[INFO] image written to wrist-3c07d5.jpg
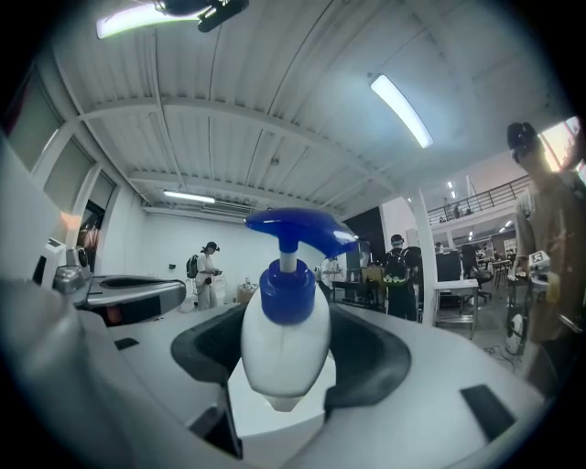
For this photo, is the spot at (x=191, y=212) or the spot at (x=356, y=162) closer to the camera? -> Comparing the spot at (x=191, y=212) with the spot at (x=356, y=162), the nearer to the camera is the spot at (x=356, y=162).
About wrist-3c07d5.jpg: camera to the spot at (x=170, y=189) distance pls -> The scene depth at the spot at (x=170, y=189) is 2.52 m.
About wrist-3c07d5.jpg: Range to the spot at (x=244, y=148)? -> The distance from the camera to the spot at (x=244, y=148) comes out to 1.83 m.
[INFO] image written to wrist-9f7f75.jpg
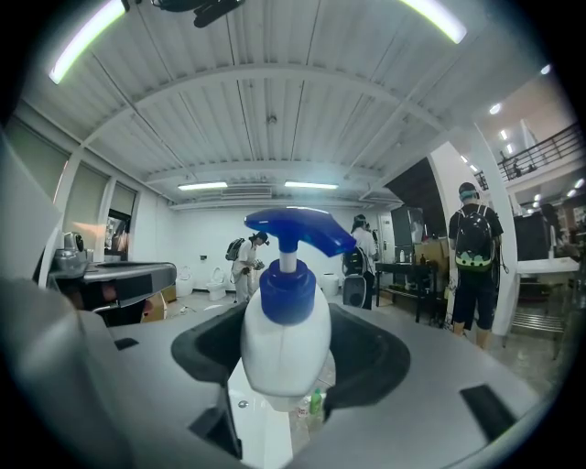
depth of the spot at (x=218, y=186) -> Measured from the camera, the spot at (x=218, y=186) is 2.57 m away.
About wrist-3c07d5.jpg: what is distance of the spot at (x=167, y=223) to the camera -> The distance between the lens and the spot at (x=167, y=223) is 3.14 m.
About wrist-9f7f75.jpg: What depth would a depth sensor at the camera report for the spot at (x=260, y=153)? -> The scene depth at the spot at (x=260, y=153) is 2.19 m.
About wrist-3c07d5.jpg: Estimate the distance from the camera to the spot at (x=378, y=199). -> By my estimate, the spot at (x=378, y=199) is 2.75 m from the camera.
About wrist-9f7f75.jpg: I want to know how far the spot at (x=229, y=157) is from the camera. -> Along the camera's viewing axis, the spot at (x=229, y=157) is 2.20 m out.
